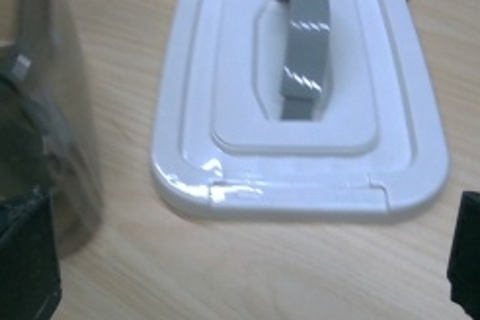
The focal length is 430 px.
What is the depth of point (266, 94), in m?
0.270
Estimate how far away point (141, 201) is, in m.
0.243
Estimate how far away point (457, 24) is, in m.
0.306
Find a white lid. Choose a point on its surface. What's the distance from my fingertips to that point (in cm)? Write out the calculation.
Where the fingertips would meet: at (249, 202), depth ≈ 11.2 cm
White lid: at (352, 162), depth ≈ 23.8 cm
Ahead = object depth - fingertip depth = 23.8 - 11.2 = 12.6 cm
Right of the fingertips ≈ 6.8 cm
Down from the fingertips ≈ -1.5 cm
Straight-line distance = sqrt(ahead^2 + right^2 + down^2) = sqrt(12.6^2 + 6.8^2 + (-1.5)^2) = 14.4 cm
